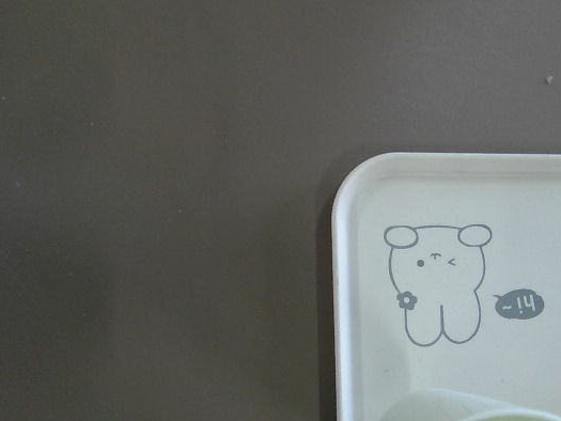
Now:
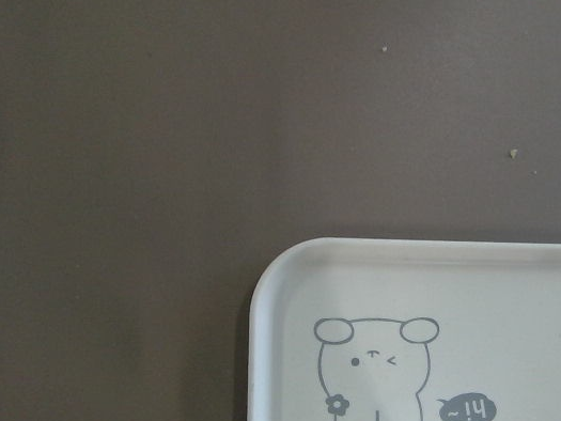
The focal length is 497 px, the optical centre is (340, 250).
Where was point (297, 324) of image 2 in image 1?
[369, 231]
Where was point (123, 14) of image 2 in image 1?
out of view
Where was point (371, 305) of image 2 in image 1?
[432, 213]
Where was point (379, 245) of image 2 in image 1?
[438, 160]
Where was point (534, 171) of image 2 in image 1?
out of view
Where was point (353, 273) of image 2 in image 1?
[415, 185]
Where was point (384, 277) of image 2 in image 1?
[442, 189]
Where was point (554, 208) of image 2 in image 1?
out of view
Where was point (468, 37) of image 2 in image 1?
out of view
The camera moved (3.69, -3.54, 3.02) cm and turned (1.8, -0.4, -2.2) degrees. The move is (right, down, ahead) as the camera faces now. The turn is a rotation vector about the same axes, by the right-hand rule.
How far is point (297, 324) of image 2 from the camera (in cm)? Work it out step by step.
In image 1: (369, 231)
Lens distortion: small
Corrected for the turn = (369, 231) rotated by (-1.8, 0.4, 2.2) degrees = (373, 248)
Shift in x = 373 - 297 = 76 px
Pixels from centre = 373 - 340 = 33 px
Depth = (focal length * move right - pixels from centre * move ahead) / shift = (497 * 3.69 - 33 * 3.02) / 76 = (1833.93 - 99.66) / 76 = 1734.27 / 76 = 22.8 cm
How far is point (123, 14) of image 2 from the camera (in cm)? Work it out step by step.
In image 1: out of view, so can't triangulate
Estimated depth ~ 22.9 cm
